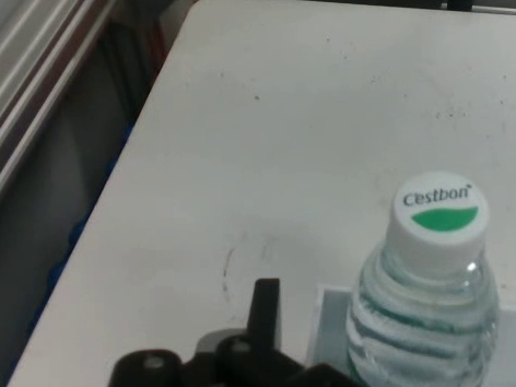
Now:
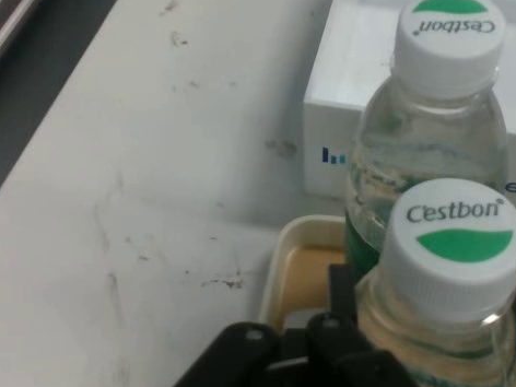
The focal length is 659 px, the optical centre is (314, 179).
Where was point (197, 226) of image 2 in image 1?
out of view
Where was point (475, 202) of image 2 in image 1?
moved
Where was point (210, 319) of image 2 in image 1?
out of view
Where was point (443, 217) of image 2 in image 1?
moved
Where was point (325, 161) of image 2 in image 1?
out of view
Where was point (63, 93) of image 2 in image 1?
out of view
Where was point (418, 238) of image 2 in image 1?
moved
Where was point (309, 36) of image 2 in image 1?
out of view
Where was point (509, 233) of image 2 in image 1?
moved
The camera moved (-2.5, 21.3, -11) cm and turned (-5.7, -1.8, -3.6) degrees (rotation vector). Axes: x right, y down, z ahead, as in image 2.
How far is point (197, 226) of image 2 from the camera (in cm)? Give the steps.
Match in image 1: out of view, so can't triangulate
Depth by eye: about 38.1 cm
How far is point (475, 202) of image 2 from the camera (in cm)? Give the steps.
Match in image 1: it moved, so can't triangulate
Depth by eye: about 16.0 cm
